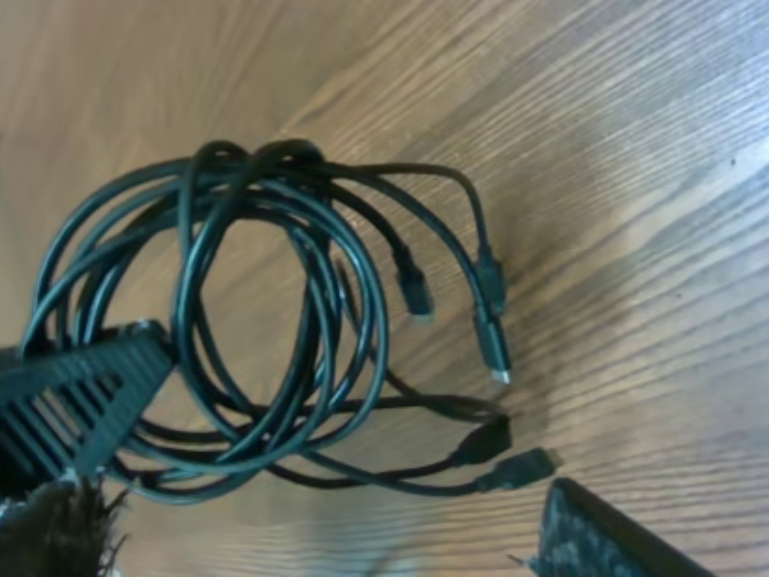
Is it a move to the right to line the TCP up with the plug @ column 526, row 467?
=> Yes.
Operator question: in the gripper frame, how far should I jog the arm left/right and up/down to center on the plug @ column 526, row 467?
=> You'd move 109 millimetres to the right and 166 millimetres down.
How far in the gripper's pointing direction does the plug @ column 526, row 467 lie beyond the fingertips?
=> 199 millimetres or so.
